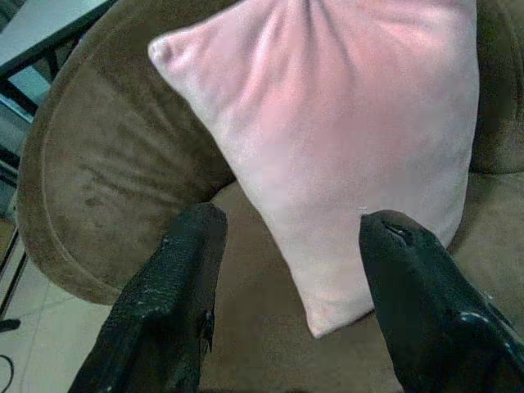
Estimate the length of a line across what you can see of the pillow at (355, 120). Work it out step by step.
Real span ≈ 23.1 cm
Opposite edges: (243, 186), (475, 50)
Span in pixels = √((475 − 243)² + (186 − 50)²) = 269 px
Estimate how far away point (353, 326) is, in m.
0.451
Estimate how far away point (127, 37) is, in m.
0.570
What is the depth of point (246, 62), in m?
0.240
